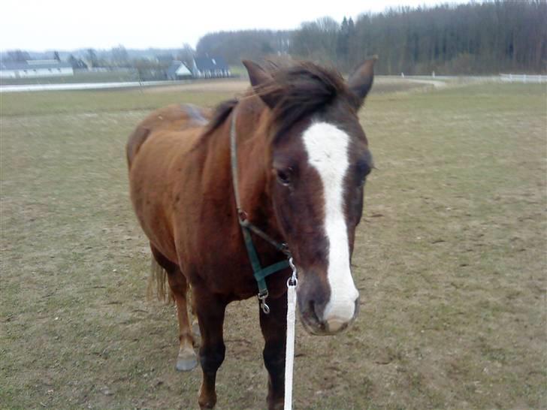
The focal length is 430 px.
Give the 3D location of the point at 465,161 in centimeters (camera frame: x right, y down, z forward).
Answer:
(402, -90, 908)

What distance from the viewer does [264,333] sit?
2545mm

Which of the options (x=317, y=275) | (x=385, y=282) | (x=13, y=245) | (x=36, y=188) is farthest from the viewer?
(x=36, y=188)

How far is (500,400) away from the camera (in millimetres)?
2707

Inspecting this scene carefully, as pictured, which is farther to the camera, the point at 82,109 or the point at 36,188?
the point at 82,109

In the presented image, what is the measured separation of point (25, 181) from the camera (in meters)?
8.30

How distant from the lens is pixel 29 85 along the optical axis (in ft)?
148

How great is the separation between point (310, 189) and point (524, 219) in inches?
207

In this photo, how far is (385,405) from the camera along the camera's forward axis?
272 centimetres

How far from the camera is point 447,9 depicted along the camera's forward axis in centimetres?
4344

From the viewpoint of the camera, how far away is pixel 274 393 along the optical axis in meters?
2.68

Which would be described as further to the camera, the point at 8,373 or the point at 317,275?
the point at 8,373

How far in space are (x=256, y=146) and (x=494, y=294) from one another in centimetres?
311

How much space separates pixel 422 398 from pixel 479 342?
0.80m

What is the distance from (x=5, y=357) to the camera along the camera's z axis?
10.5ft

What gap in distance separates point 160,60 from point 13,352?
107 ft

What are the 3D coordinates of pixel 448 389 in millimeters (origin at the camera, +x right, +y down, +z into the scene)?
(1135, 1199, 2818)

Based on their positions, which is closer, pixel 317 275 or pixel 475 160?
pixel 317 275

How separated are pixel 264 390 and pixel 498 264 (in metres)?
2.88

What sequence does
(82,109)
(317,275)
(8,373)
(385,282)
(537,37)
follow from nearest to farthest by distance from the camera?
(317,275) < (8,373) < (385,282) < (82,109) < (537,37)

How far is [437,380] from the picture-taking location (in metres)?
2.90

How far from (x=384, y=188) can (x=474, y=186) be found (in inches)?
58.3

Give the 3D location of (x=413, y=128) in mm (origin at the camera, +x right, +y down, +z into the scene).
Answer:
(4597, -2527, 14227)
